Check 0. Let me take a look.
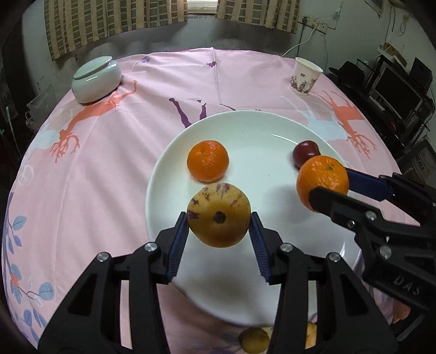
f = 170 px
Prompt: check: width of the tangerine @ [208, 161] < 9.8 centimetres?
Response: yes

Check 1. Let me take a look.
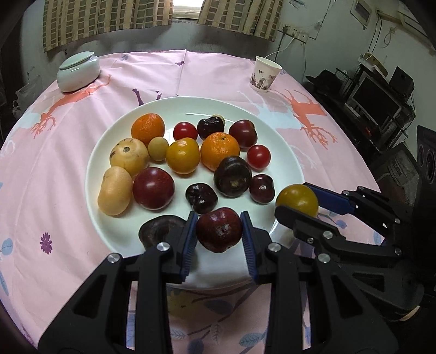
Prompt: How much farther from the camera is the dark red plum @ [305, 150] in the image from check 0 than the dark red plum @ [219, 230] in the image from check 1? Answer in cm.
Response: 8.2 centimetres

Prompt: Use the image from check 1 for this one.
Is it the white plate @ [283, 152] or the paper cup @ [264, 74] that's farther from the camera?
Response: the paper cup

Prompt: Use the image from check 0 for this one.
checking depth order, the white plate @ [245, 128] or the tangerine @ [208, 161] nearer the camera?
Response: the tangerine

